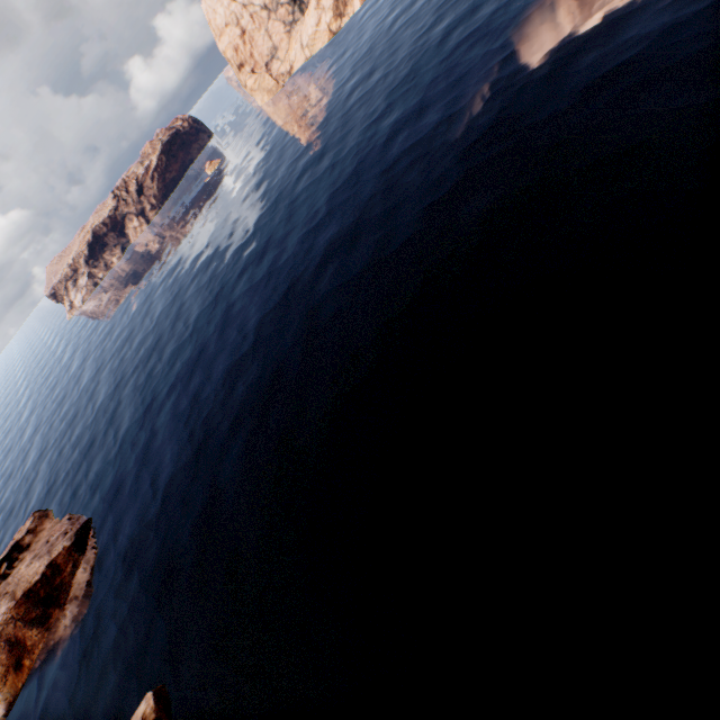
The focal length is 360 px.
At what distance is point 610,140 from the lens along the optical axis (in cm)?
2495

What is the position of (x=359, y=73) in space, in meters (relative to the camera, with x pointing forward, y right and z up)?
(68.50, -0.11, 54.48)

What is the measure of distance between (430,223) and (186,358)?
129 ft

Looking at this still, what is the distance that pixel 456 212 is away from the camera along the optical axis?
31.3 meters

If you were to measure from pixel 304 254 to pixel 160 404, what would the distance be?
1142 inches

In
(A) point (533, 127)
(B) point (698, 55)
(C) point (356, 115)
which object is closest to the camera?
(B) point (698, 55)

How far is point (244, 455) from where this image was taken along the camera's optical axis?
32.9m

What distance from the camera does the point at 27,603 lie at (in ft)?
128

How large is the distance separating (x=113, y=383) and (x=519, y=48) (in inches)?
3161

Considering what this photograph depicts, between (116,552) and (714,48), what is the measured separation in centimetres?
6539

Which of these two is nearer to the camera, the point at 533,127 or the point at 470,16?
the point at 533,127

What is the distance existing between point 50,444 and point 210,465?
2531 inches

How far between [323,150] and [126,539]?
61223 millimetres

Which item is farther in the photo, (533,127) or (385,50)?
(385,50)

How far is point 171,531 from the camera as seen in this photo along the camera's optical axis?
34.2 metres

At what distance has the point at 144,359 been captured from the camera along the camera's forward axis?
64250mm

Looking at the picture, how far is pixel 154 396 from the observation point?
52.9 m

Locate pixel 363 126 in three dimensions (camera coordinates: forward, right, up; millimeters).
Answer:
(54062, 591, 35056)

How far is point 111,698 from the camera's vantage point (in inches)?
1113

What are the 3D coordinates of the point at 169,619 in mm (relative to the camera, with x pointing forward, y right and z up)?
(28641, -15171, -20630)

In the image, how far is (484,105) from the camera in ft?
121

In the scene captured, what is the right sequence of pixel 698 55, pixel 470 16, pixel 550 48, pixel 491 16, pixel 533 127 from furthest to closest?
1. pixel 470 16
2. pixel 491 16
3. pixel 550 48
4. pixel 533 127
5. pixel 698 55

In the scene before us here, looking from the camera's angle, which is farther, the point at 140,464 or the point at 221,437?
the point at 140,464
